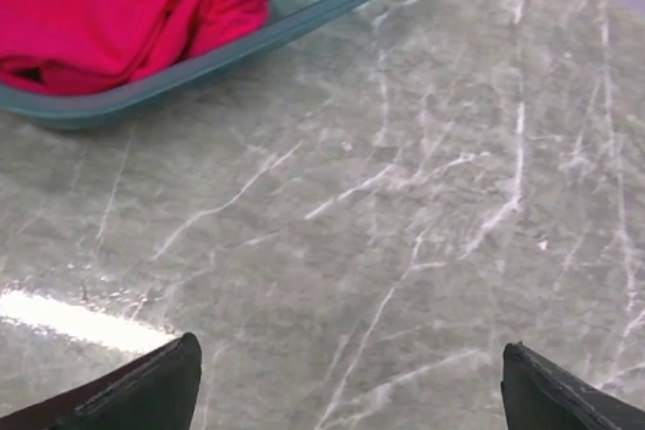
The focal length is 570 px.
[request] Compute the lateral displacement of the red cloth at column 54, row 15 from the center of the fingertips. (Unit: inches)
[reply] 7.0 inches left
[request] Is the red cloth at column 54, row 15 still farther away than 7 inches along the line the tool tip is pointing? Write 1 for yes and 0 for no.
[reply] 1
